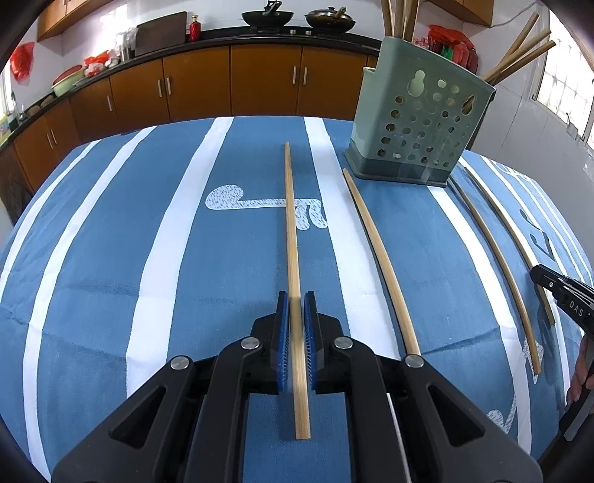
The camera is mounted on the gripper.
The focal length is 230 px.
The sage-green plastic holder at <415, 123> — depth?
approximately 6.7 inches
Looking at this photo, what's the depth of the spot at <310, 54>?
approximately 36.6 inches
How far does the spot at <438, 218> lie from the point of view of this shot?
approximately 7.7 inches
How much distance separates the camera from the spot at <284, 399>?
approximately 3.8 inches
